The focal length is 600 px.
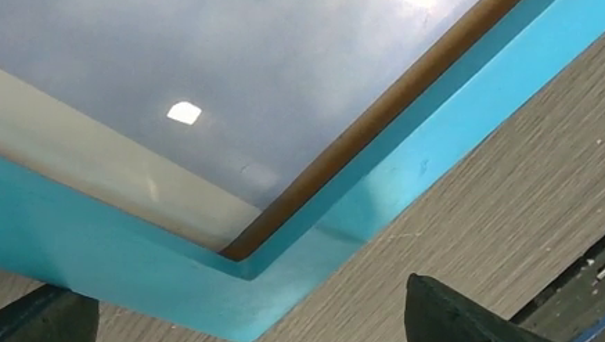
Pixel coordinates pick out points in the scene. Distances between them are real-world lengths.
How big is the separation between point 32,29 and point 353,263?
125 mm

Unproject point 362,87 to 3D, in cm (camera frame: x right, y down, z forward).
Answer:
(1.3, -1.8, 13.3)

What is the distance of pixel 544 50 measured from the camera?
0.441 feet

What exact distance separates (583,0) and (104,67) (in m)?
0.098

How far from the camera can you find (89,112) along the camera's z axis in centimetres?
11.1

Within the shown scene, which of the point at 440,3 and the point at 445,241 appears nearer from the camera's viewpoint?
the point at 440,3

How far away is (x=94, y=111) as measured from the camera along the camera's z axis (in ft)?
0.366

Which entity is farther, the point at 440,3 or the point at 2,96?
the point at 440,3

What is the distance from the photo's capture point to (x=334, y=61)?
4.96 inches

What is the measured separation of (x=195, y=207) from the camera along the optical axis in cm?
13.6

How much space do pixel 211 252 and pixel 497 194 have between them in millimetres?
104

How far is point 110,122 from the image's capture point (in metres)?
0.114

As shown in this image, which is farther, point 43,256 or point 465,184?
point 465,184

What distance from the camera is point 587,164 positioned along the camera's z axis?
0.209 metres

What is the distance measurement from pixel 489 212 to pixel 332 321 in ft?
0.213

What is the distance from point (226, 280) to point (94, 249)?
0.110 feet

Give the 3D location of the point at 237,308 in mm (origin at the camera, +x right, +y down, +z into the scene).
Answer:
(-16, 34, 147)

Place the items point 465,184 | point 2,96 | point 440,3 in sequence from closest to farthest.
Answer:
point 2,96 < point 440,3 < point 465,184

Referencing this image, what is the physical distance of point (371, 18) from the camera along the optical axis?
0.404 feet

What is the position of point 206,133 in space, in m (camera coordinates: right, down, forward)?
(-0.020, -0.008, 0.125)

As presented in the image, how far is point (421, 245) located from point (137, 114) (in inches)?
4.60

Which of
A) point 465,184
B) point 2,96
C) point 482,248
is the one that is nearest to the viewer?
point 2,96

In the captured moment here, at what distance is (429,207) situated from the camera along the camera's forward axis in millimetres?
189
